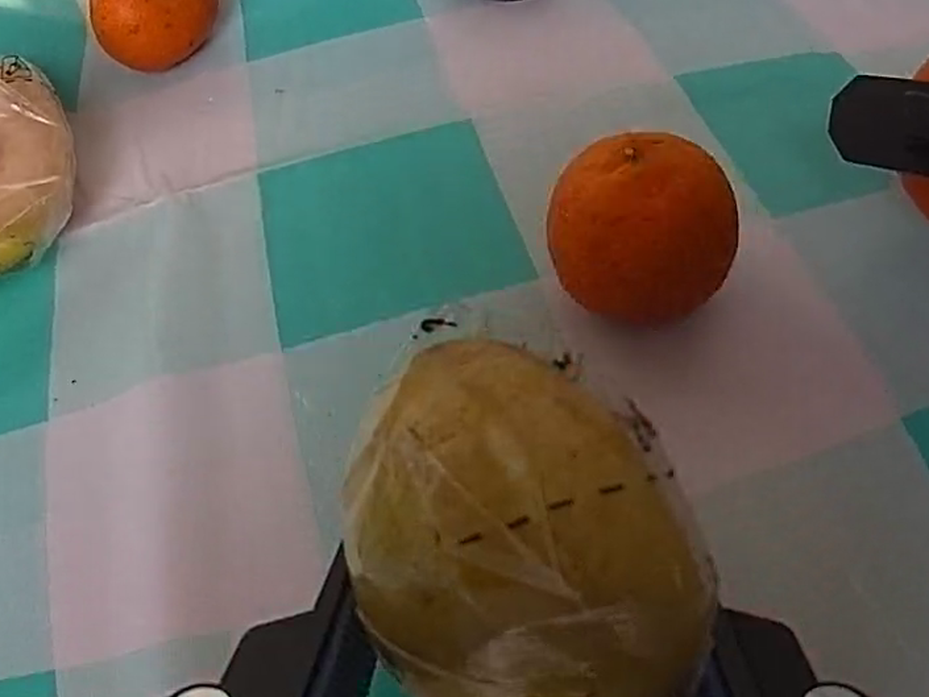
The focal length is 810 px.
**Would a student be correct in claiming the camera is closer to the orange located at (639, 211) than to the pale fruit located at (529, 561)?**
no

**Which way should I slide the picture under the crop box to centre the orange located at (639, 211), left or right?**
left

